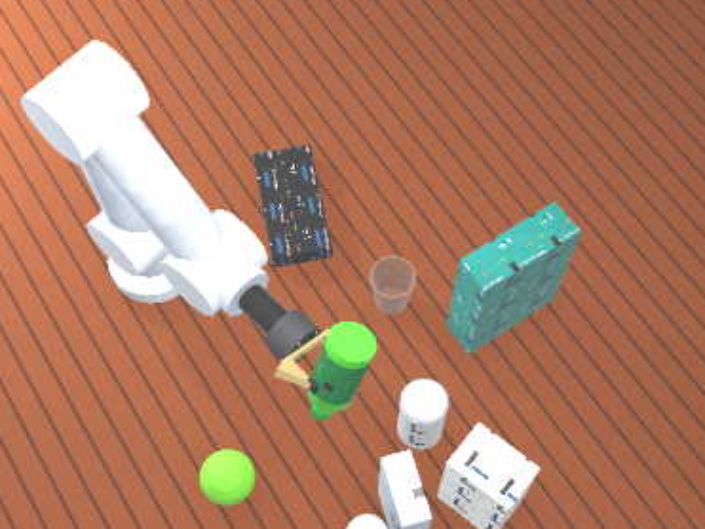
**Could you estimate how far the box at (485,480) is from the camera?
A) 2.24 m
B) 0.70 m
C) 1.25 m**
C) 1.25 m

**Seen from the camera, which is farther off, pixel (449,465) or pixel (633,215)?
A) pixel (633,215)
B) pixel (449,465)**
A) pixel (633,215)

**How far back from pixel (384,305) is pixel (78,35) along the optical axis?
A) 0.29 m
B) 0.15 m
C) 0.07 m**
A) 0.29 m

**Please report the distance between the lens and pixel (263,153).
A) 2.66 m
B) 1.64 m**
B) 1.64 m

**Tell me how far into the scene pixel (160,185) sits, measured from the camera.
A) 1.28 m
B) 2.24 m**
A) 1.28 m

**How far into the scene is pixel (430,482), counting from the camera?
A) 0.78 m
B) 0.43 m
C) 1.42 m
D) 2.57 m**
C) 1.42 m

**How far from the box at (485,480) is pixel (263,153)?
A) 1.26 m
B) 0.37 m
C) 0.20 m
D) 0.68 m**
D) 0.68 m

